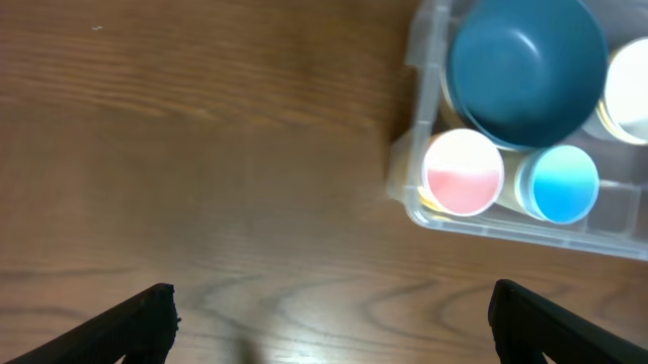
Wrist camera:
the pink cup located at <462, 173> width across:
78 millimeters
measured depth of the blue cup located at <560, 182>:
326 millimeters
nearer of the blue bowl located at <526, 65> and the pink cup located at <462, 173>:
the pink cup
Euclidean the blue cup located at <560, 182>–the blue bowl located at <526, 65>:
151 millimeters
